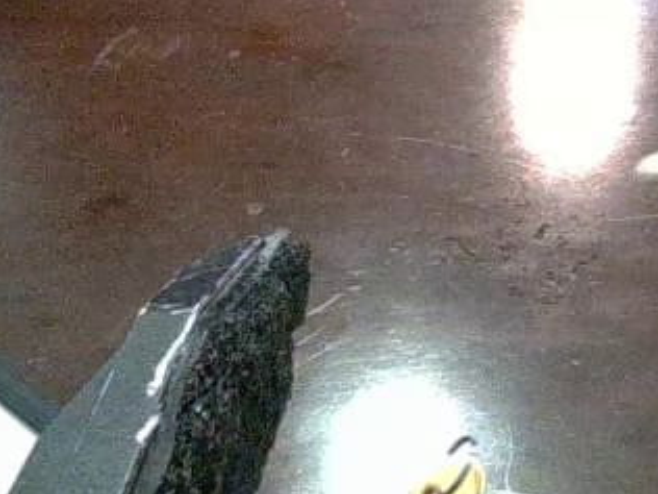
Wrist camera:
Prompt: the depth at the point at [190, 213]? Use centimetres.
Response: 32.9

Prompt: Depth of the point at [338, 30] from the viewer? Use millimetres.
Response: 424

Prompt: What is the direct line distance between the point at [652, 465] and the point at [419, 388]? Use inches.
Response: 2.7

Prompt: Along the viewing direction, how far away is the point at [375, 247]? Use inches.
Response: 11.9

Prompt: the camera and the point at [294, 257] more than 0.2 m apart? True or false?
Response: false

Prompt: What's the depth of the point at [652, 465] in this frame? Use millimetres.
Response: 226

